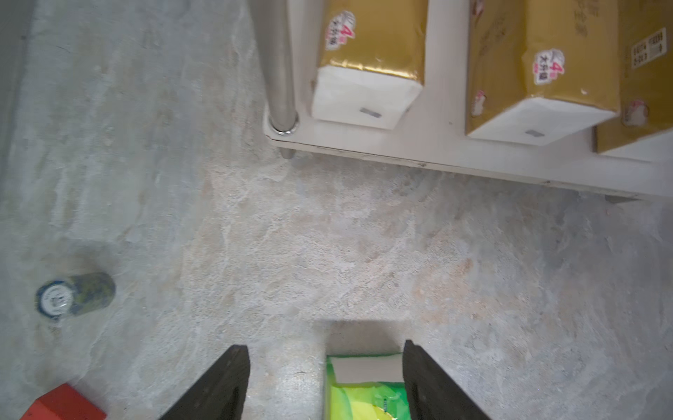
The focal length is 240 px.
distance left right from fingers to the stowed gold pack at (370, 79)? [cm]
From here, 3.1 centimetres right.
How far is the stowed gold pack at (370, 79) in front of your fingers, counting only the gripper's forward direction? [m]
0.132 metres from the fingertips.
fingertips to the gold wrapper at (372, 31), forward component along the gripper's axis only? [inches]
5.4 inches or so.
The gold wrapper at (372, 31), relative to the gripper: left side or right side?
That's right.
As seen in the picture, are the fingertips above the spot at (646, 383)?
Yes.
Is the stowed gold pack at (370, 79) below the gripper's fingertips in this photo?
No.
